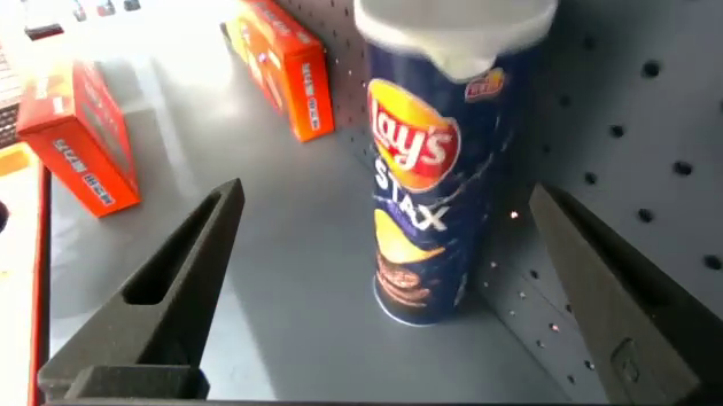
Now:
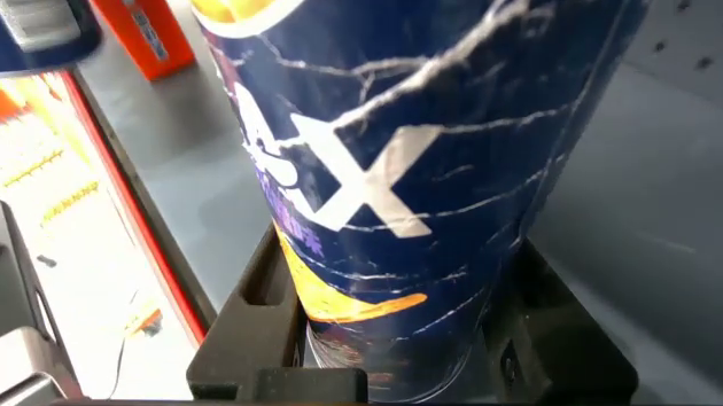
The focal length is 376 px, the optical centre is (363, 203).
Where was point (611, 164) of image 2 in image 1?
[413, 395]
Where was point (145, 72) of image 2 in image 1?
[92, 212]
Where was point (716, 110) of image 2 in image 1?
[521, 357]
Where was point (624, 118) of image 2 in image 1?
[446, 347]
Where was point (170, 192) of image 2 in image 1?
[68, 338]
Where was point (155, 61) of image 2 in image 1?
[102, 205]
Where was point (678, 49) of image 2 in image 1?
[500, 296]
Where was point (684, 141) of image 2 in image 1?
[482, 385]
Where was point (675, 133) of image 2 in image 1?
[478, 374]
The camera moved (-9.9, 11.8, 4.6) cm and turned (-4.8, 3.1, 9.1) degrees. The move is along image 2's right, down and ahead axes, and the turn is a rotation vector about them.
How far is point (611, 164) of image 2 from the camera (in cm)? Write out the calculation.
In image 1: (413, 395)
Lens distortion: small
With the camera's turn undone = (413, 395) rotated by (4.8, -3.1, -9.1) degrees = (417, 348)
Shift in x = 417 - 611 = -194 px
Pixels from centre = 417 - 363 = 54 px
Depth = (focal length * move right - pixels from centre * move ahead) / shift = (376 * (-9.9) - 54 * 4.6) / (-194) = (-3722.4 - 248.4) / (-194) = -3970.8 / (-194) = 20.5 cm
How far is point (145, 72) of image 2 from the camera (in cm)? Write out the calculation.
In image 1: (92, 212)
Lens distortion: small
With the camera's turn undone = (92, 212) rotated by (4.8, -3.1, -9.1) degrees = (63, 226)
Shift in y = 226 - 72 = 154 px
Pixels from centre = 226 - 203 = 23 px
Depth = (focal length * move down - pixels from centre * move ahead) / shift = (376 * 11.8 - 23 * 4.6) / 154 = (4436.8 - 105.8) / 154 = 4331 / 154 = 28.1 cm
